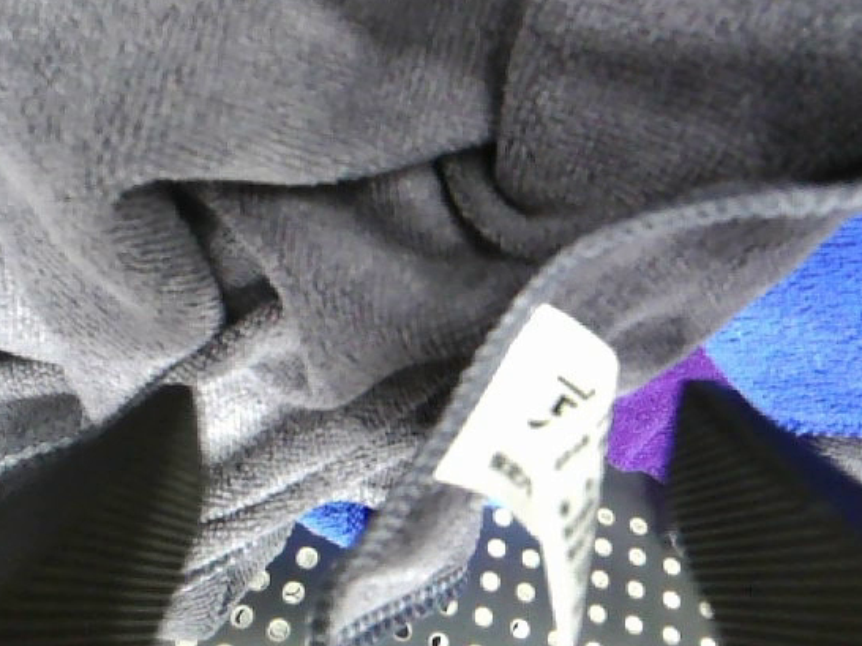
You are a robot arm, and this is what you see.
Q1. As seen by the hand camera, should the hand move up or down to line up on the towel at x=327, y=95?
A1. up

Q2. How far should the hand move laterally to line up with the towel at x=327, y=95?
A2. 0.014 m left

